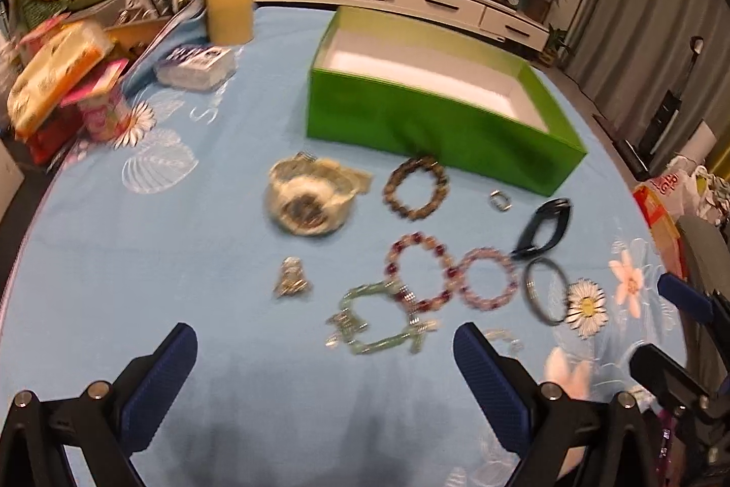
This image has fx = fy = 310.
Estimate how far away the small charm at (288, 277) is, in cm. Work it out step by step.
Real size ≈ 2.4 cm
Edges: (282, 262), (295, 296)
Size in pixels = √((295 - 282)² + (296 - 262)²) = 36 px
Distance = focal length · real size / size in pixels = 310 · 2.4 / 36 = 20.7 cm
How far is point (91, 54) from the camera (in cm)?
19.2
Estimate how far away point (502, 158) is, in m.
0.255
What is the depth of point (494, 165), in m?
0.264
